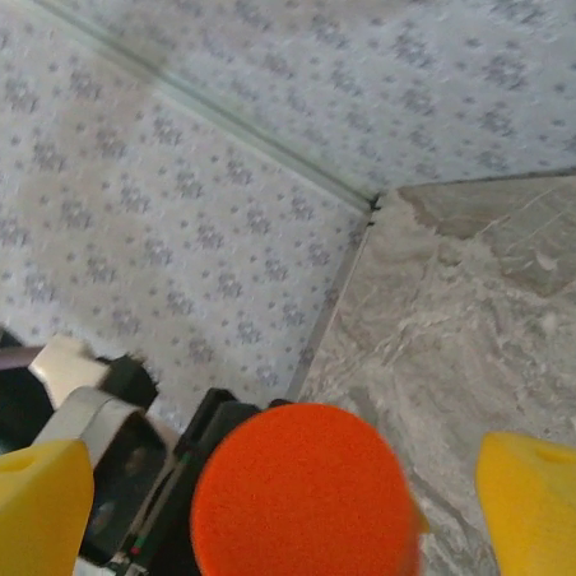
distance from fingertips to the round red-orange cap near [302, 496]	2.1 centimetres
